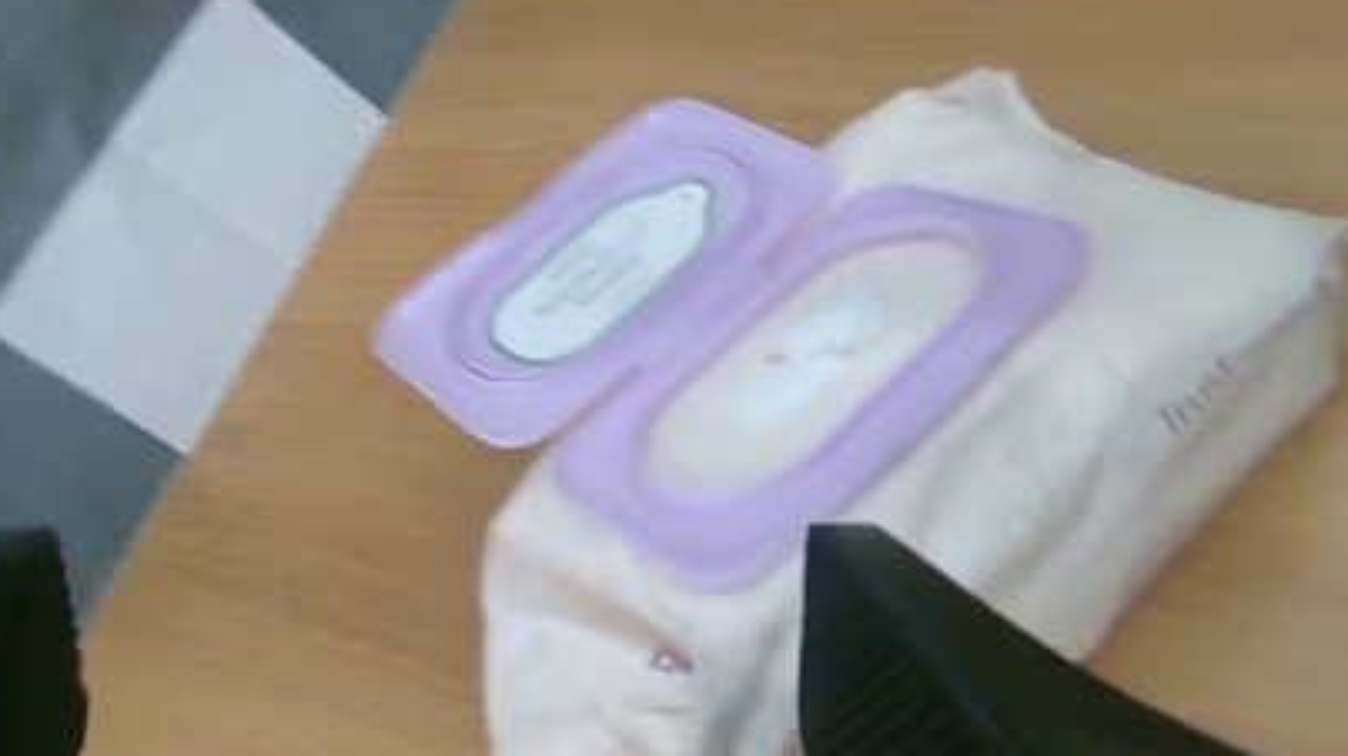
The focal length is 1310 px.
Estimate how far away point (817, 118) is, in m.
0.414
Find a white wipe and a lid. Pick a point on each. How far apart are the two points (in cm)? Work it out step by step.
White wipe: pixel (1185, 359), depth ≈ 24.1 cm
Lid: pixel (620, 262), depth ≈ 31.8 cm
Difference across the image ≈ 10.4 cm
Depth difference = 31.8 - 24.1 = 7.7 cm
Total distance = √(difference across the image² + depth difference²) = √(10.4² + 7.7²) = 12.9 cm
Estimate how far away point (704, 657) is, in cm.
23.8
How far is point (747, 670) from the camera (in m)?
0.234
